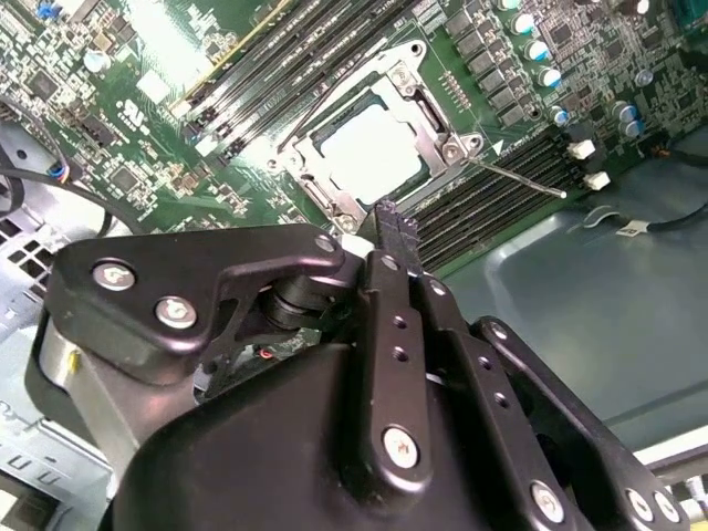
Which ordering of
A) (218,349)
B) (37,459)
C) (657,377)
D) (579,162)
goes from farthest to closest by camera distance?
(37,459)
(579,162)
(657,377)
(218,349)

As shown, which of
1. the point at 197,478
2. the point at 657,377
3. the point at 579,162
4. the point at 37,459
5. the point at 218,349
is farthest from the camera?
the point at 37,459

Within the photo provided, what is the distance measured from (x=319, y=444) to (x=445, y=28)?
0.658ft

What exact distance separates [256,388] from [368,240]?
0.272ft

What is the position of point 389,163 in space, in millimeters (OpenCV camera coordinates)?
(20, -52, 230)

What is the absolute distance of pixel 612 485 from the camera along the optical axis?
0.257 ft

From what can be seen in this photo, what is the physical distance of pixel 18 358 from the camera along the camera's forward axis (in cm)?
21.2

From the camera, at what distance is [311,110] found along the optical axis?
0.731ft

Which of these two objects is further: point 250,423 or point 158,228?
point 158,228

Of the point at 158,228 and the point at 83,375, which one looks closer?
the point at 83,375

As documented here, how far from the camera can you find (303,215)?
0.257 m

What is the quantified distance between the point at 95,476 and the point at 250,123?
0.225 meters

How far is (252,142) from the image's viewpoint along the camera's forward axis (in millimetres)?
234

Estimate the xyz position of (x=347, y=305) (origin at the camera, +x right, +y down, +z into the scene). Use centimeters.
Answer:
(-0.1, 1.1, 11.2)

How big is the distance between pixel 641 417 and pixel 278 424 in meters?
0.135

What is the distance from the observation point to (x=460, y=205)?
0.813 ft

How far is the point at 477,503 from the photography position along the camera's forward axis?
2.67 inches

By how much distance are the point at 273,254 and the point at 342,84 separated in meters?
0.148

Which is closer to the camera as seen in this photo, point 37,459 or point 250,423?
point 250,423

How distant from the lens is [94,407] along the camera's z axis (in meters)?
0.068

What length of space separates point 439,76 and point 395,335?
0.557ft

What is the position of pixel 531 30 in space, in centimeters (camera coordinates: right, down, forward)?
(8.3, -10.8, 20.2)

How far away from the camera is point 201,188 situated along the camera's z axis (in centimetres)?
25.0
